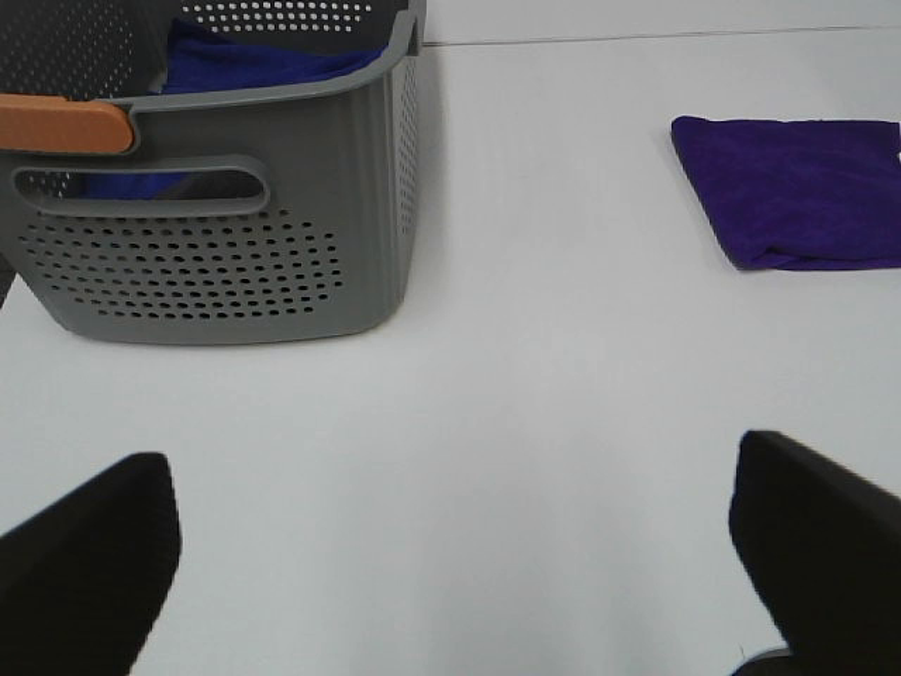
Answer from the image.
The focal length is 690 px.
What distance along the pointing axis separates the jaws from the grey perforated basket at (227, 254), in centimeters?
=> 26.3cm.
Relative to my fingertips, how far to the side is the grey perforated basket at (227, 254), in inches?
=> Left by 4.6in.
